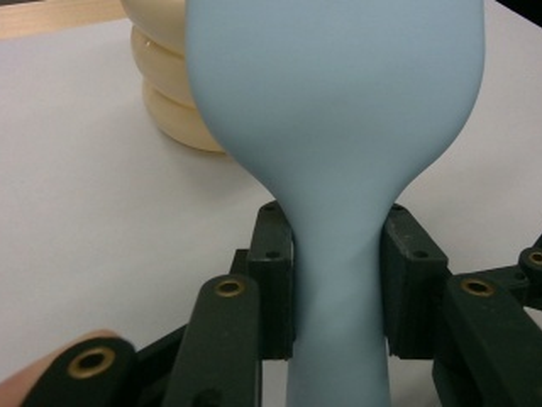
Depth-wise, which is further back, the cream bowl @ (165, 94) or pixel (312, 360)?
The cream bowl @ (165, 94) lies farther out.
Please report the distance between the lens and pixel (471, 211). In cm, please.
The depth is 23.5 cm.
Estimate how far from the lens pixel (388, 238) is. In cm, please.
Approximately 8.3 cm.
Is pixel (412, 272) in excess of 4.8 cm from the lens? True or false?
True
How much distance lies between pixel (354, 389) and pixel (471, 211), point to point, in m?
The distance is about 0.200 m.
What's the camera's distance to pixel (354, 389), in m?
It's about 0.076 m away.
